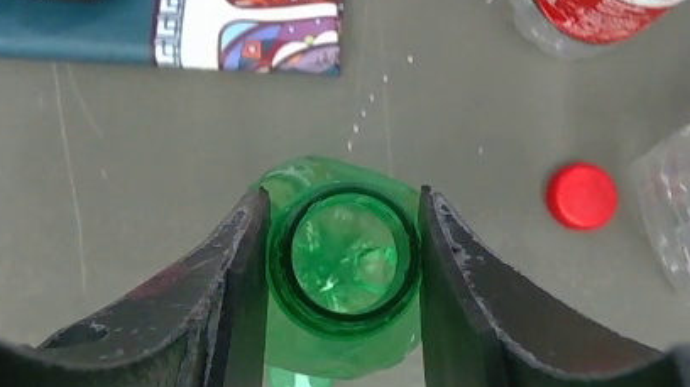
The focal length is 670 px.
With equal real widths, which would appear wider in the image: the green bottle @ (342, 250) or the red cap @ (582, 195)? the green bottle
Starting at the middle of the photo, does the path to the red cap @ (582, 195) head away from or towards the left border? away from
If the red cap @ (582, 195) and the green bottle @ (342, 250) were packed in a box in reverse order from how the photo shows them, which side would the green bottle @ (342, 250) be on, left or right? right
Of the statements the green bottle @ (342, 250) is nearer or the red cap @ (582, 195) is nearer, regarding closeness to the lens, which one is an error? the red cap is nearer
